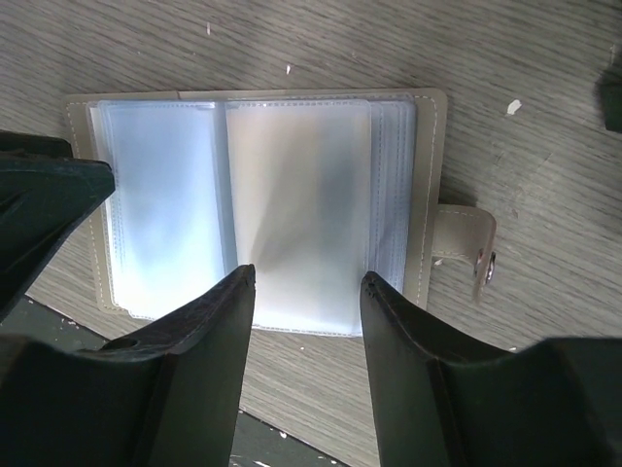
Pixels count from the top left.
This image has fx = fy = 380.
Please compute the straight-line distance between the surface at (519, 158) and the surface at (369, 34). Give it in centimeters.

approx. 6.7 cm

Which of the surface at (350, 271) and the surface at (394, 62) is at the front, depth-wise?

the surface at (394, 62)

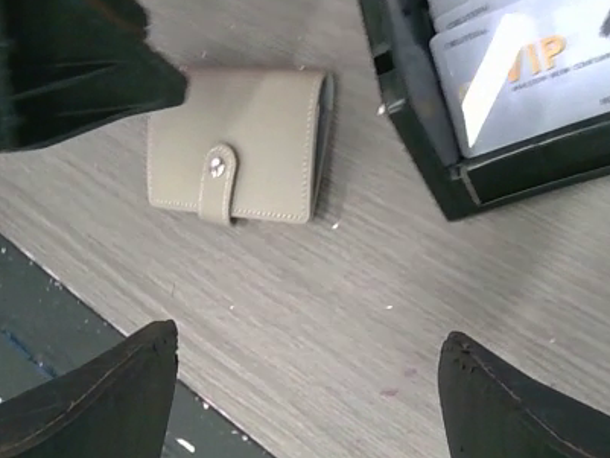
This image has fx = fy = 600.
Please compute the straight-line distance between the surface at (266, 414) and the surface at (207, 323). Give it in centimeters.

approx. 6.2 cm

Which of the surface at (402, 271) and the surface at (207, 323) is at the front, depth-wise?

the surface at (402, 271)

